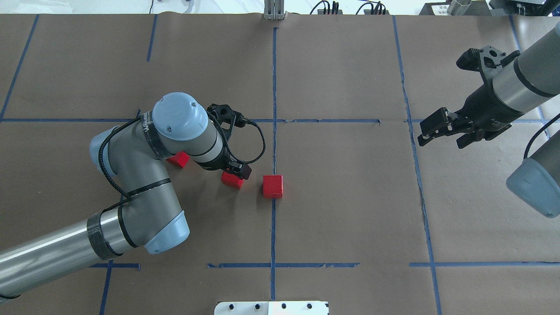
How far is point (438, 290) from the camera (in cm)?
73.9
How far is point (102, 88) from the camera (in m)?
0.932
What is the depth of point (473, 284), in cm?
74.5
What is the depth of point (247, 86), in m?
0.937
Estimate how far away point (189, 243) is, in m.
0.770
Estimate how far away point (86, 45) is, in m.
0.985
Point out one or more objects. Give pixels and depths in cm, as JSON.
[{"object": "aluminium frame post", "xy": [273, 9], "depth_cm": 99.0}, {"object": "metal cup", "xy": [456, 7], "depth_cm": 107.8}]
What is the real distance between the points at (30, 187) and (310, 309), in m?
0.797
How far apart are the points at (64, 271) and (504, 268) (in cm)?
93.8
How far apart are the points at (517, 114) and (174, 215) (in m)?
0.569
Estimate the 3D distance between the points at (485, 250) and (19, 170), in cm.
124.8
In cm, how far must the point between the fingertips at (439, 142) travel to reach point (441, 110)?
11.9
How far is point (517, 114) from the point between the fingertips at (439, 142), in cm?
16.2
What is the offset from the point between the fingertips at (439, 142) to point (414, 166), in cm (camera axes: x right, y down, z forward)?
4.5, 5.6, 22.5
